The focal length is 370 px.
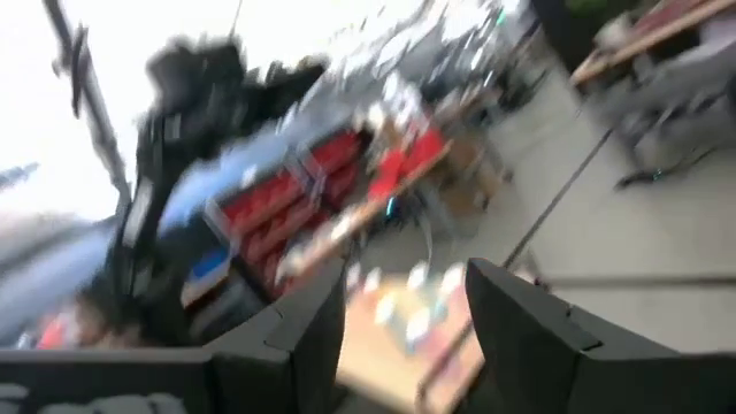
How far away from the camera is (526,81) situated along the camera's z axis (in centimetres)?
450.3

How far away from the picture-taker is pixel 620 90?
234.9 cm

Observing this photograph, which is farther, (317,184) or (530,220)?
(317,184)

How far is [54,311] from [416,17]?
450.7 cm

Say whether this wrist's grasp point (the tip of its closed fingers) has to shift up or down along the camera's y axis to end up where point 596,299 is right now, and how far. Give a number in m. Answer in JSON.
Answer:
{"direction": "down", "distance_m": 0.409}

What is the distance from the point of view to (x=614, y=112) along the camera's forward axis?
239.3 cm

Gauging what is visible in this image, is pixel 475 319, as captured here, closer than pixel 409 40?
Yes

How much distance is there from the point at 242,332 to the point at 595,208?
2836 mm

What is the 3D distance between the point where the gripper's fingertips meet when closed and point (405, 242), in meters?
4.28

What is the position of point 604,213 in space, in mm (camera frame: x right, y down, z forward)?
(1494, 25, 2348)

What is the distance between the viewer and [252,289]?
4035 millimetres

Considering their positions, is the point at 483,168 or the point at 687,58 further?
the point at 483,168

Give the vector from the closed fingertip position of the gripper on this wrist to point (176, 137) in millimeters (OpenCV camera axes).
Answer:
(-252, -109, 353)

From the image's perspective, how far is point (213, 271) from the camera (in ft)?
13.02

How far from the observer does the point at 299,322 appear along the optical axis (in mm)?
66

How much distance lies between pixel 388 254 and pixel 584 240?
2.38 metres

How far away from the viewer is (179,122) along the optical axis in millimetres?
455

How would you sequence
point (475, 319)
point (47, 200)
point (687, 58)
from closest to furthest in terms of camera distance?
point (475, 319) < point (687, 58) < point (47, 200)

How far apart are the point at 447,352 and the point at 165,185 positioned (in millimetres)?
421

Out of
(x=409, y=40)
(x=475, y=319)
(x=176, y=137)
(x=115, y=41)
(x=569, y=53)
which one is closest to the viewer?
(x=475, y=319)

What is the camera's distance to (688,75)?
6.824ft

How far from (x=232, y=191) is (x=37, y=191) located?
170.1 centimetres

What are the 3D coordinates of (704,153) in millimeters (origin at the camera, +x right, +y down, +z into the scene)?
(2020, -338, 2220)

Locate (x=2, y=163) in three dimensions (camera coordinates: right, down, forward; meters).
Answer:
(-3.024, -0.376, 3.041)

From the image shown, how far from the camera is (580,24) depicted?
241.0 cm

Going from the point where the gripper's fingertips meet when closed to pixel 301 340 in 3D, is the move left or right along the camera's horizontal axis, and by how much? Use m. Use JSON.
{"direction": "left", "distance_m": 0.022}

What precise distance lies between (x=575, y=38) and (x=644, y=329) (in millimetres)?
1958
